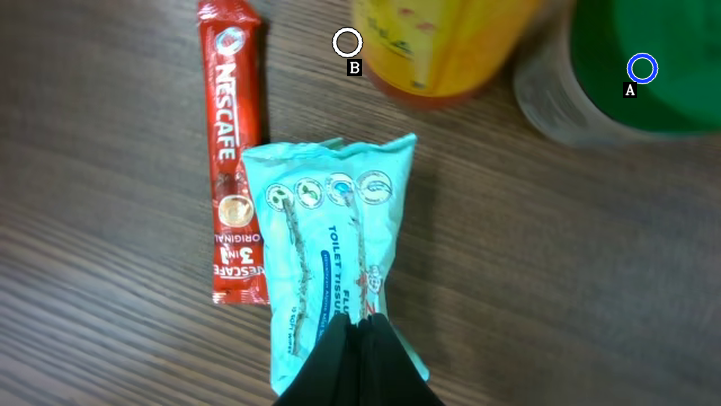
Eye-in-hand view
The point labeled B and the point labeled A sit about 12.8 centimetres from each other.
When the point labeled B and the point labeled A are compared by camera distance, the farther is the point labeled B.
